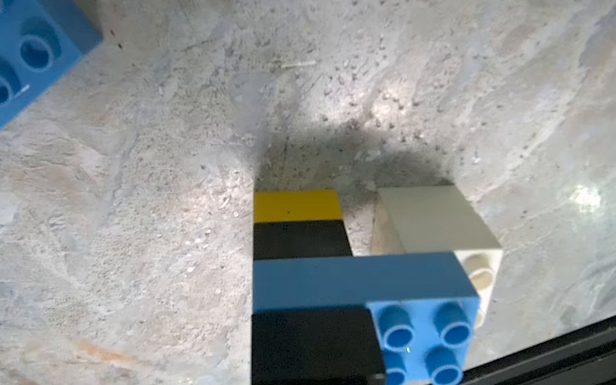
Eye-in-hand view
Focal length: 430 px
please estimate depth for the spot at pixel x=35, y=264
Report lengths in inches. About 6.7in from the camera.
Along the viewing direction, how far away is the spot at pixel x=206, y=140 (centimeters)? It's about 15.3cm away.
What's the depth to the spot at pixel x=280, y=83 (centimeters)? Depth: 14.6cm.
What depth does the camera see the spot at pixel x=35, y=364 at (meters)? Roughly 0.198m.
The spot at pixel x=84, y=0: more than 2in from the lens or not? Yes.
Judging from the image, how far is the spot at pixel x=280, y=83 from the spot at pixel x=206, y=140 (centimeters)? 3.3cm
